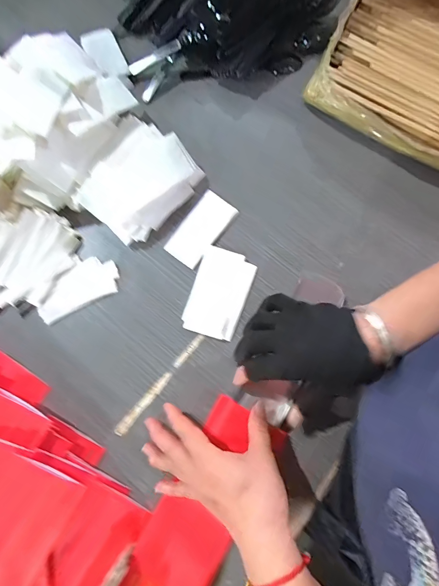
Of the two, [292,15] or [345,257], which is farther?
[292,15]

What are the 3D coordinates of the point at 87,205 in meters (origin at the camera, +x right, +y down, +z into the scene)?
(-0.156, -0.104, 0.391)

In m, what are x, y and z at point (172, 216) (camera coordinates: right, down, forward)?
(-0.059, -0.095, 0.413)

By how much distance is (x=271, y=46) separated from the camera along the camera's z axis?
0.446 meters

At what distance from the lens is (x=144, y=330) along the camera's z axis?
385mm

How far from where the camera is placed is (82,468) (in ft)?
1.114

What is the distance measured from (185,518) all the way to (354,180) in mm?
433

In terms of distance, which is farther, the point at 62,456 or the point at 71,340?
the point at 71,340

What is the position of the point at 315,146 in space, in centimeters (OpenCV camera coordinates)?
(12.6, -19.2, 43.4)

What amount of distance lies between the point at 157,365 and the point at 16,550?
0.212 meters

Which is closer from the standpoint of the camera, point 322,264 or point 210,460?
point 210,460

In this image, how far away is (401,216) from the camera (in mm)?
401

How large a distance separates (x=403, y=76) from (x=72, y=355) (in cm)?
50.5

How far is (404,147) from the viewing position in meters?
0.396

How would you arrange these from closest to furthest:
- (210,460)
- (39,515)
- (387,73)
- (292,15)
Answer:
(210,460)
(39,515)
(387,73)
(292,15)

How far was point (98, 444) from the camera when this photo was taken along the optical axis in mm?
357

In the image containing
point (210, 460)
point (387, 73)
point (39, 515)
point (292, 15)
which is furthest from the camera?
point (292, 15)

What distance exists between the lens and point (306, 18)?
44.1 cm

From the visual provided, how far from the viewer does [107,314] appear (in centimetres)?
39.0

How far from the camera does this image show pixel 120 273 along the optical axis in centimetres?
39.8

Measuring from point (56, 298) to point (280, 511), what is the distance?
12.60 inches

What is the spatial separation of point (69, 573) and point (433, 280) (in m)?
0.435

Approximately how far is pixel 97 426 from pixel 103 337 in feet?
0.320
